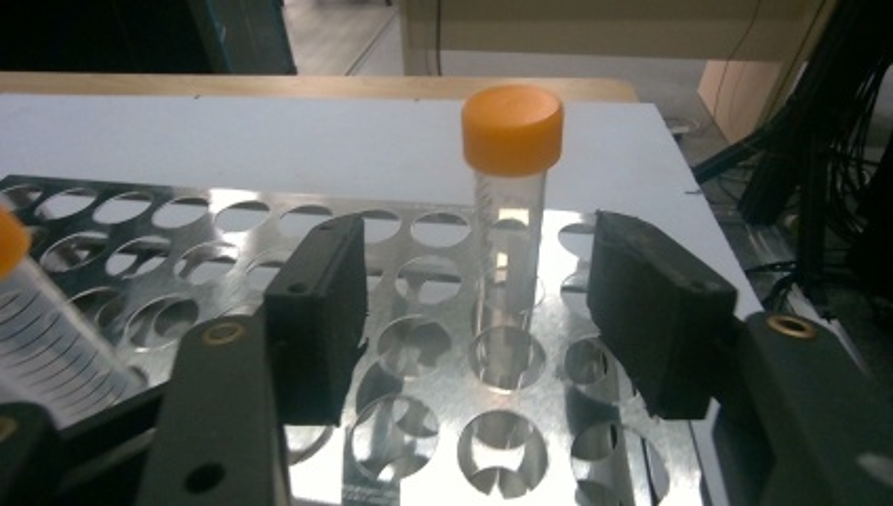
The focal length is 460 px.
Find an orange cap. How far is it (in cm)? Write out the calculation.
Pixel: (512, 114)
Edges: (464, 130), (561, 130)
Apparent size = 561 − 464 = 97 px
Actual size ≈ 2.0 cm
Distance = focal length × actual size ÷ apparent size = 460 × 2.0 ÷ 97 = 9.5 cm
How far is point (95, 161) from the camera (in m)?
0.334
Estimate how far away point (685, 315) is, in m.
0.071
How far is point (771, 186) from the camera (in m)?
1.214
